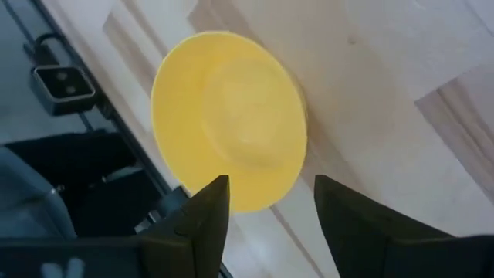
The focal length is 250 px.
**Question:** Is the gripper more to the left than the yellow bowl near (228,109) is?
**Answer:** No.

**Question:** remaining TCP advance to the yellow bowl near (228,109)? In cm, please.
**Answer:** 10

